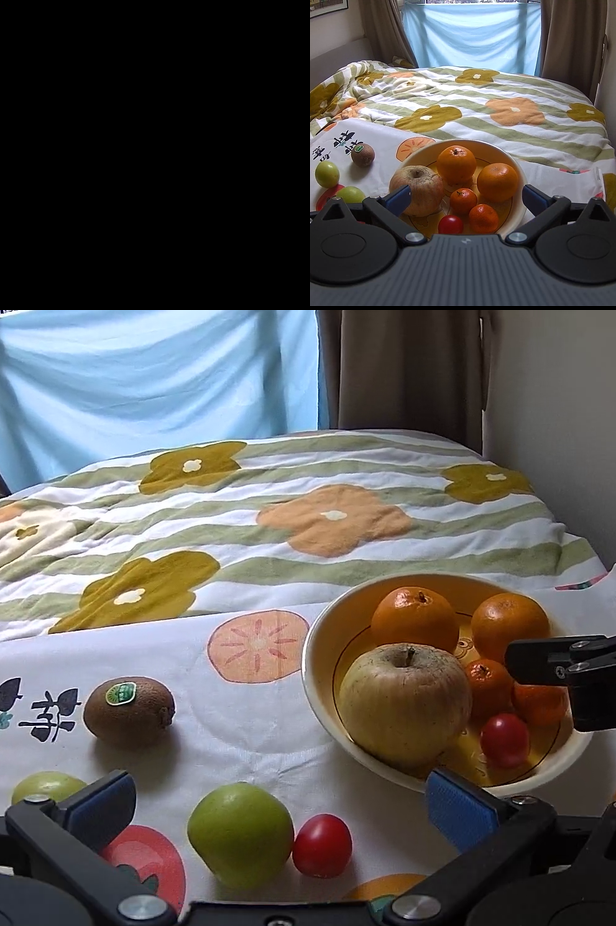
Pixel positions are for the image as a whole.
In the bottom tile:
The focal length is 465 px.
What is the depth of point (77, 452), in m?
1.395
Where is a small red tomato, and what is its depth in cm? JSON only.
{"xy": [322, 846], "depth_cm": 21.7}
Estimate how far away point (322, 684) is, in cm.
29.4
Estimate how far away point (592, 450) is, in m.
0.795
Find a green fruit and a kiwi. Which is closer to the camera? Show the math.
Green fruit: at (239, 834), depth ~ 20.6 cm
Kiwi: at (130, 711), depth ~ 27.7 cm
Compare the depths: 20.6 < 27.7
Closer: green fruit
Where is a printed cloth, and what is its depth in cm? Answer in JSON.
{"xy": [226, 729], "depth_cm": 30.1}
